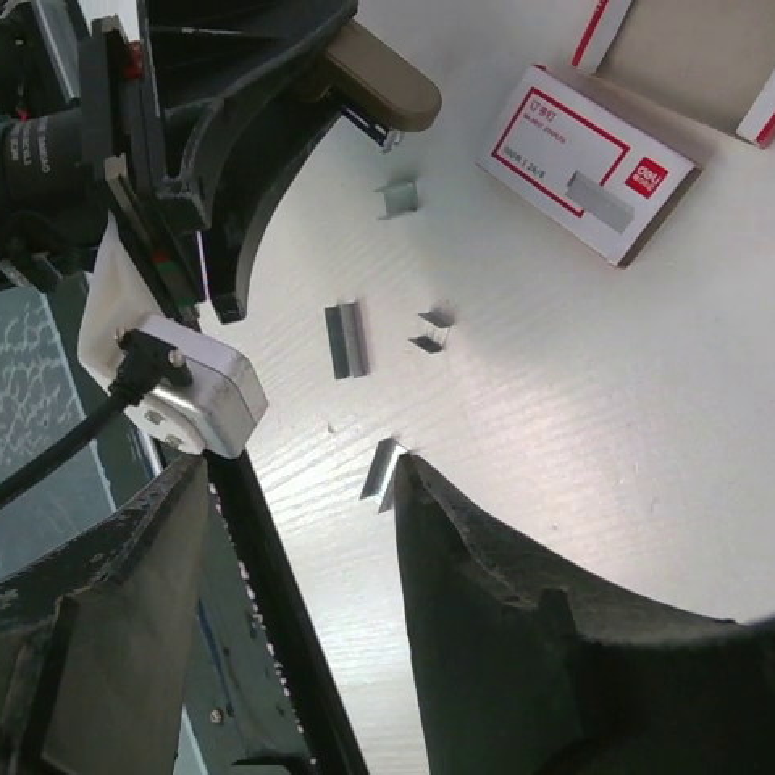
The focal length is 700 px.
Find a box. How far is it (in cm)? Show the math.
Location: (603, 178)
Endpoints: (504, 114), (662, 219)
Apparent span = sqrt((662 - 504)^2 + (219 - 114)^2) = 190 px
Actual span: about 6.8 cm
Depth = focal length * actual span / apparent span = 700 * 6.8 / 190 = 25.1 cm
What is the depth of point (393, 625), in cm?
34.2
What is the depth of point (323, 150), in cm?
32.8
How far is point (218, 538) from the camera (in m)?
0.432
